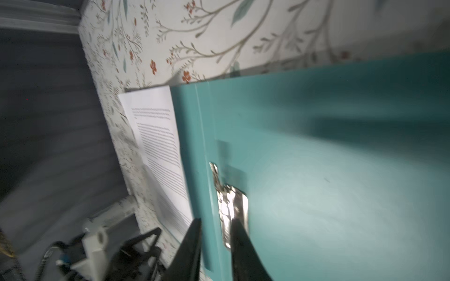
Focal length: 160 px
### When the page is pulled away from the metal clip, which side of the page goes first, right or left? Return JSON.
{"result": "left"}

### Going by the picture, should the page be shifted right or left to make it more off-centre? Return JSON.
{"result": "left"}

### If the photo is revealed on screen with a downward wipe, which of the page or the metal clip shows up first? Return JSON.
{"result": "the page"}

### Suppose the image is mirrored top-to-bottom; is the metal clip then positioned lower in it than the page? Return JSON.
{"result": "no"}

